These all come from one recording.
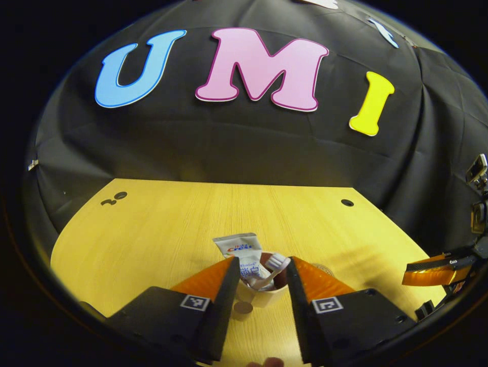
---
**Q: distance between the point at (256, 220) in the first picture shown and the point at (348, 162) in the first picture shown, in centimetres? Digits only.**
43.3

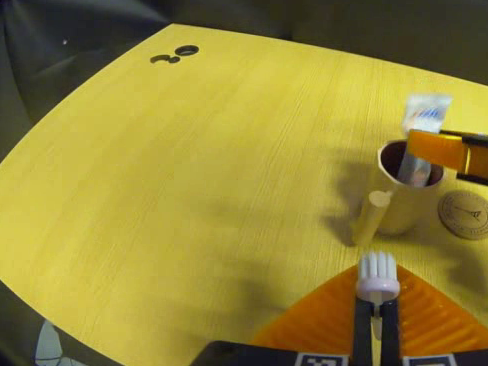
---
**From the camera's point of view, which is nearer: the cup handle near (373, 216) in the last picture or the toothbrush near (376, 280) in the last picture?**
toothbrush

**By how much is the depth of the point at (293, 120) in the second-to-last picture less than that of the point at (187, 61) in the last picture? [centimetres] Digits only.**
16.4

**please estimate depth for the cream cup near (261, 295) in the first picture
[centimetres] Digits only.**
14.9

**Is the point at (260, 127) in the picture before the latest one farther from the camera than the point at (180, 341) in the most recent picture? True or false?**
true

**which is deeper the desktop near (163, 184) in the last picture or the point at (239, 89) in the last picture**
point at (239, 89) in the last picture

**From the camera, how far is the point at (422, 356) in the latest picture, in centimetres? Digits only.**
6.9

